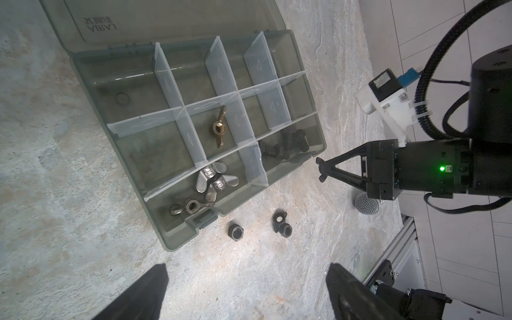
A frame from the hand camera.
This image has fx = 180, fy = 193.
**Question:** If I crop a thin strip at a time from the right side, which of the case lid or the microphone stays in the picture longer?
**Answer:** The case lid

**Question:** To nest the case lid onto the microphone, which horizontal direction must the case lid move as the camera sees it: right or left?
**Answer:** Right

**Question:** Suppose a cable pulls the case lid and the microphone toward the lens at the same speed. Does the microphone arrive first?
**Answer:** No

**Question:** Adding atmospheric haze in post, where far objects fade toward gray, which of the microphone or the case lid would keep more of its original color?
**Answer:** The case lid

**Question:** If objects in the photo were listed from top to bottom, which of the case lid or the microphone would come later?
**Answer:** The microphone

